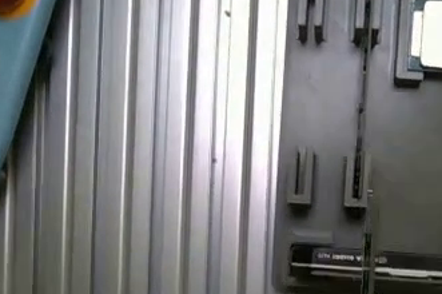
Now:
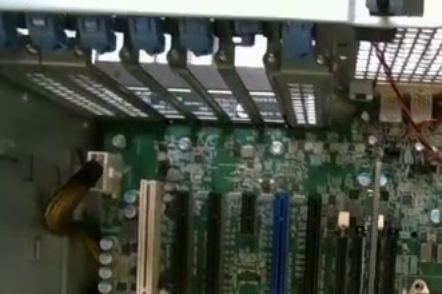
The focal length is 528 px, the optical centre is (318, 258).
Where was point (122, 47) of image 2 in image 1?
out of view
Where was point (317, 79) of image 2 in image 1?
out of view
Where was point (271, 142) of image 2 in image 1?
out of view
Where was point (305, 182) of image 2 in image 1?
out of view
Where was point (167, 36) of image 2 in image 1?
out of view
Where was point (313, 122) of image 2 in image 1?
out of view
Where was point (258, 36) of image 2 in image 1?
out of view
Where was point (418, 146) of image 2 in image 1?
out of view
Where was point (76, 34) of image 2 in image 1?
out of view
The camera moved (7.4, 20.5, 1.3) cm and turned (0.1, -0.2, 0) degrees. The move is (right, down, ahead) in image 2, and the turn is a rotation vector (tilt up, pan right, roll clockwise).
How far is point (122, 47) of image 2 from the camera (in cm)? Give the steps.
Match in image 1: out of view, so can't triangulate
Depth by eye ≈ 22.1 cm
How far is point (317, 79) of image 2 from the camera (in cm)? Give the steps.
Match in image 1: out of view, so can't triangulate
Depth by eye ≈ 23.0 cm
